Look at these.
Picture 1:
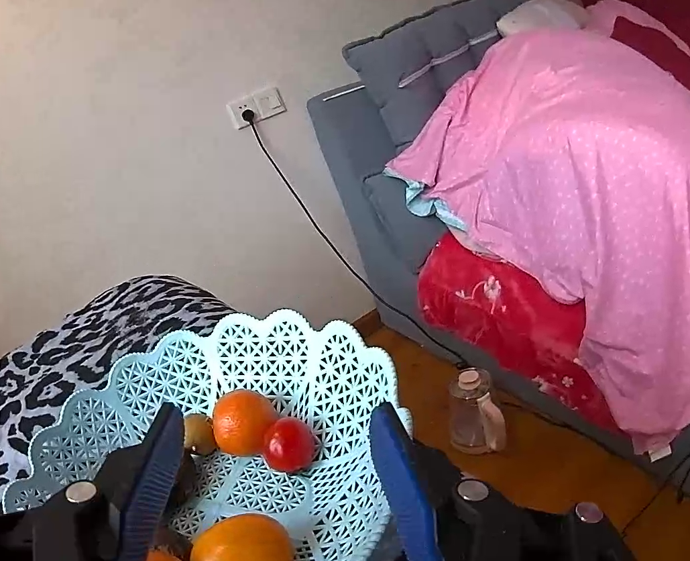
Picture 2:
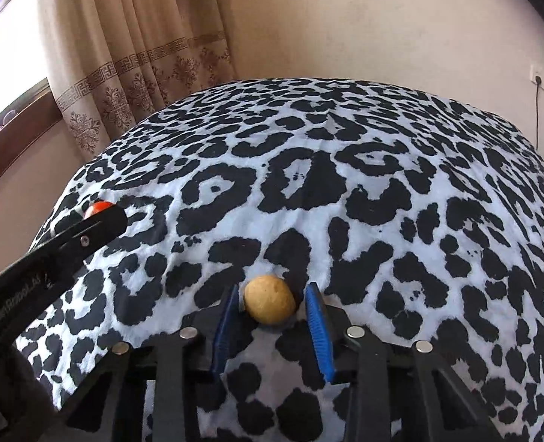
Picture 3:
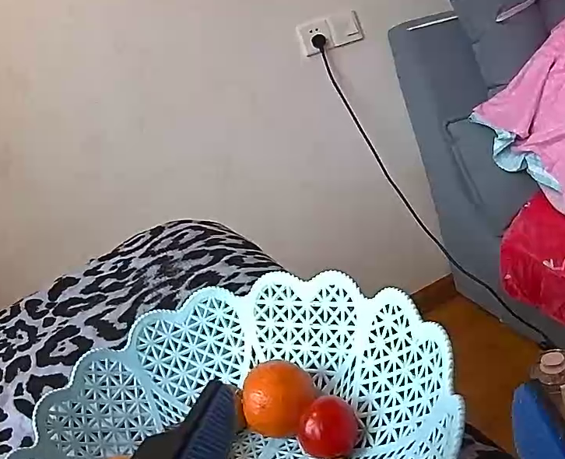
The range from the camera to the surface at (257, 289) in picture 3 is 27.3 cm.
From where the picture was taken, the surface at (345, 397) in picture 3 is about 22.6 cm away.
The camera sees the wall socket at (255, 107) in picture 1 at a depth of 120.2 cm.
